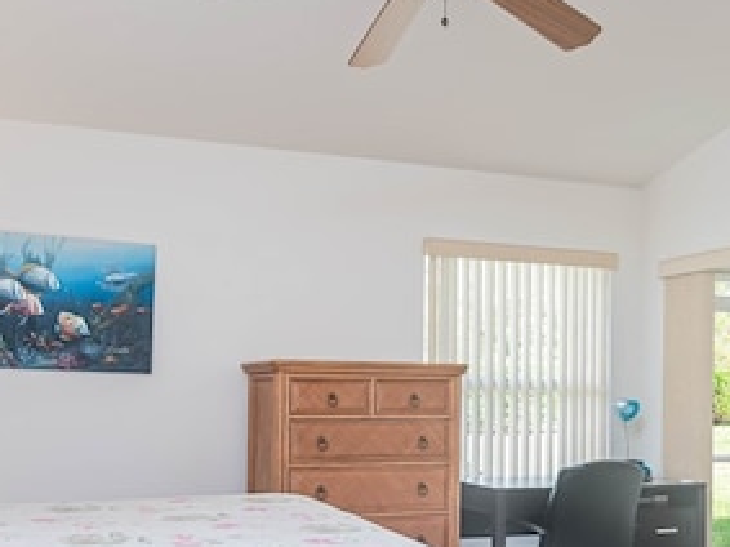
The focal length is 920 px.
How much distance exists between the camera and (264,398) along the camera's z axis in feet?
13.6

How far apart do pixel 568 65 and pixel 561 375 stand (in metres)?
1.78

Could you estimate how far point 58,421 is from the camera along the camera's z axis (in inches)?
159

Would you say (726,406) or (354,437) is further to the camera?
(726,406)

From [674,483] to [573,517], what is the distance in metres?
0.77

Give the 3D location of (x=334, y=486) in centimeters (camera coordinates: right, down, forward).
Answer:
(-14, 94, 397)

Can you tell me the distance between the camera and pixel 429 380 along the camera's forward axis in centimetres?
420

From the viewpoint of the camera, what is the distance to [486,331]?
16.5 ft

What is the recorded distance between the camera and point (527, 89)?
170 inches

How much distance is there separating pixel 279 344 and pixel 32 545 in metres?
2.36

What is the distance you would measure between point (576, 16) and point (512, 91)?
5.53ft

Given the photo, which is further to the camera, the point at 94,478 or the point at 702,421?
the point at 702,421

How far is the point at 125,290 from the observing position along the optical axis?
13.8ft

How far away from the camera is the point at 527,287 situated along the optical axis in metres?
5.13

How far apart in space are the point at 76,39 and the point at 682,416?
3690 mm

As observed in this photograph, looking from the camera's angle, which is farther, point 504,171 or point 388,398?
point 504,171

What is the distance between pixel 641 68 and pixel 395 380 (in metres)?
1.76

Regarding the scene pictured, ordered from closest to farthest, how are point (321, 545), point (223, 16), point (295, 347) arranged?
point (321, 545) < point (223, 16) < point (295, 347)

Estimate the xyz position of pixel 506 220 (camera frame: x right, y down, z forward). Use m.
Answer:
(0.77, -0.28, 5.09)

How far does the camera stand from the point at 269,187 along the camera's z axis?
4.59 meters

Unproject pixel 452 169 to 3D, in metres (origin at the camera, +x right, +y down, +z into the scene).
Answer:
(0.46, -0.54, 4.98)

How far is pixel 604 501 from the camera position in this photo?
4169 millimetres

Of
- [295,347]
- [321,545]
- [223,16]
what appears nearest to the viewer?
[321,545]
